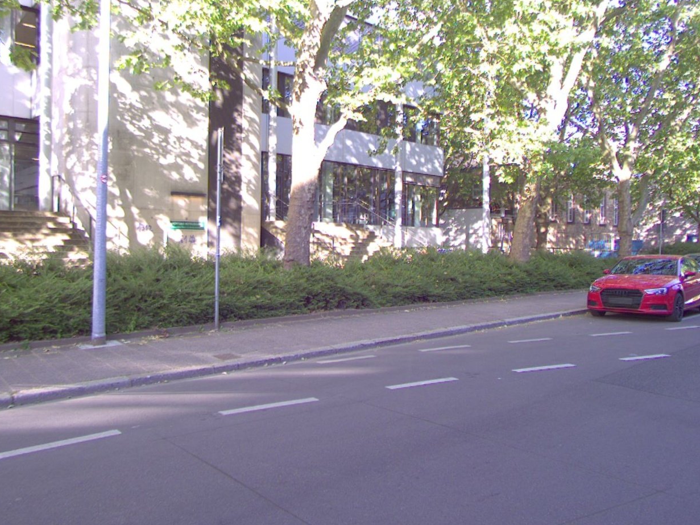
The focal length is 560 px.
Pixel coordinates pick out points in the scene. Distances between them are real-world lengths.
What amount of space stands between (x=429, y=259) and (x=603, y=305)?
4.44 m

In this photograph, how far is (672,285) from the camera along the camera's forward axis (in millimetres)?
12658

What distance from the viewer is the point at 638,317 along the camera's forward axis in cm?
1328

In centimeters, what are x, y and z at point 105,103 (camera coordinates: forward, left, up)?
(758, 344, 215)

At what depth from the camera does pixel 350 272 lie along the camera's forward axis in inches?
541

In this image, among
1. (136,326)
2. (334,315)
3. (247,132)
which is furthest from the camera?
(247,132)

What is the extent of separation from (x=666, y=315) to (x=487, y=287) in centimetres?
398

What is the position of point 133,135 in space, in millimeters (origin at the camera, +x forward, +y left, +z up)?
(16177, 6469, 3632)

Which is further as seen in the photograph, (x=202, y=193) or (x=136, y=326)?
(x=202, y=193)

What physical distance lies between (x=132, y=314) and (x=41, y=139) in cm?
964

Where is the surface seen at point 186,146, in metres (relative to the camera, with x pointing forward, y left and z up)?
(17.48, 5.23, 3.56)

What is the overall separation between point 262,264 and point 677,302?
8.81m

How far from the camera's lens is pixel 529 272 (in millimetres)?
17096

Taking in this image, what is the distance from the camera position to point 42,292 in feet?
25.8

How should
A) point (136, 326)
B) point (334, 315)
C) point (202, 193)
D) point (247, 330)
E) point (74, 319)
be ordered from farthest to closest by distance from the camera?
point (202, 193), point (334, 315), point (247, 330), point (136, 326), point (74, 319)

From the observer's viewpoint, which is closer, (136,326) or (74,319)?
(74,319)

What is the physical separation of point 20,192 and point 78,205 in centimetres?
637

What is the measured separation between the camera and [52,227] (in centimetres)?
1448

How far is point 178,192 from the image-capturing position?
677 inches

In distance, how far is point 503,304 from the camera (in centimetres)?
1429

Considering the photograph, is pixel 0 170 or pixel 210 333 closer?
pixel 210 333

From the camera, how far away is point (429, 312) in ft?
40.3

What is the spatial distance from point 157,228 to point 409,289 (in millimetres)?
8368
